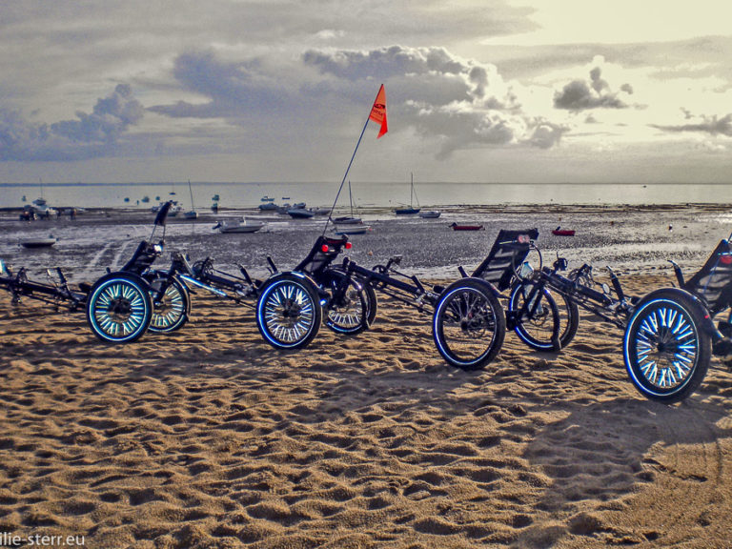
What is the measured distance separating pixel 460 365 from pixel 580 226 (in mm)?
36664

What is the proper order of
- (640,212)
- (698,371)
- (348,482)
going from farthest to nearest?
1. (640,212)
2. (698,371)
3. (348,482)

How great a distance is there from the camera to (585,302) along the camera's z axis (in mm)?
6836

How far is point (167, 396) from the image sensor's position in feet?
20.5

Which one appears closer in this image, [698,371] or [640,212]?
[698,371]

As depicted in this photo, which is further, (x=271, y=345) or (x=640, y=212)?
(x=640, y=212)

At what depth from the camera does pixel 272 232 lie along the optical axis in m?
38.8

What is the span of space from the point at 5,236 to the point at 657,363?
132 ft

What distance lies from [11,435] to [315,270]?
4.21 meters

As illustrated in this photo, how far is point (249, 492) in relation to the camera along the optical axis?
407 centimetres

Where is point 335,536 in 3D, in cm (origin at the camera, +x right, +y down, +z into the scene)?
(-18, 159, 348)

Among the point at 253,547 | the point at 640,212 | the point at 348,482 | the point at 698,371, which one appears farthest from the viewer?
the point at 640,212

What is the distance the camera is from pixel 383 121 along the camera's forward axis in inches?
373

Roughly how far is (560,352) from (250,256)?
20.1 m

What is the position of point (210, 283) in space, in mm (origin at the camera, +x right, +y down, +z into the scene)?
(-2398, 140, 9023)

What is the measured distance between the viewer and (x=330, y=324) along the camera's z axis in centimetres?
889

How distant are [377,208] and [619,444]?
73283 millimetres

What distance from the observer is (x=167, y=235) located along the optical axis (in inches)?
1460

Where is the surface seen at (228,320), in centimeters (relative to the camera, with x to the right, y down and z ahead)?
(-241, 82, 1025)

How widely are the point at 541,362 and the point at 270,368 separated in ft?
11.2

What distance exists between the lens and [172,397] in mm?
6207

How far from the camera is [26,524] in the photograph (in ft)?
12.5

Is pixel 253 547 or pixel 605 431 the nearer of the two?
pixel 253 547
